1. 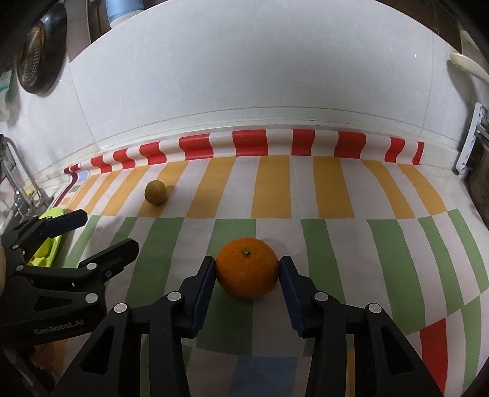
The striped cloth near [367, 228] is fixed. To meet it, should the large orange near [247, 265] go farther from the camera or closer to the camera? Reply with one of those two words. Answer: farther
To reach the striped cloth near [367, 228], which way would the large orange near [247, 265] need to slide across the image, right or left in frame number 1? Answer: right
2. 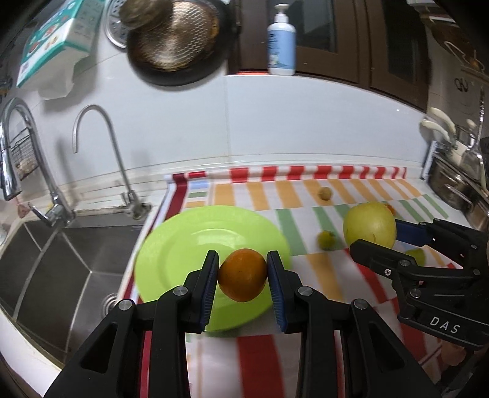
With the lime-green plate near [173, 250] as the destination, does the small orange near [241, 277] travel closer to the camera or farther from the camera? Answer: farther
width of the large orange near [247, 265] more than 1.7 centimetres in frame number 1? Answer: yes
